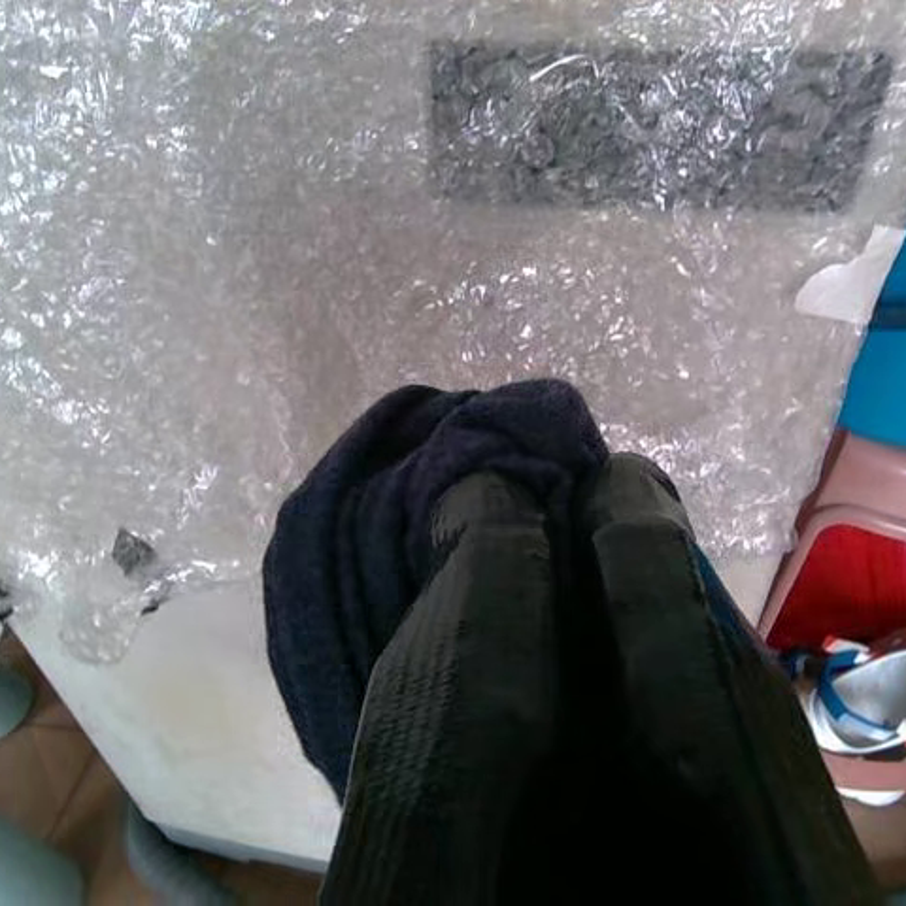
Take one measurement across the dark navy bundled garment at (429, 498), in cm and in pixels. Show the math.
True size ≈ 5.7 cm
Opposite edges: (279, 692), (521, 382)
Apparent size = √((521 - 279)² + (692 - 382)²) = 393 px
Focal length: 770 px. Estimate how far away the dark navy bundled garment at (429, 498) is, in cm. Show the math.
Depth = focal length · true size / apparent size = 770 · 5.7 / 393 = 11.2 cm
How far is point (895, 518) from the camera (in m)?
0.62
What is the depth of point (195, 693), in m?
0.53
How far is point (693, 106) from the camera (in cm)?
23.3
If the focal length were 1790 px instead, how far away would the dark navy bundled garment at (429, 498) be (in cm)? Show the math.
Depth = focal length · true size / apparent size = 1790 · 5.7 / 393 = 26.0 cm
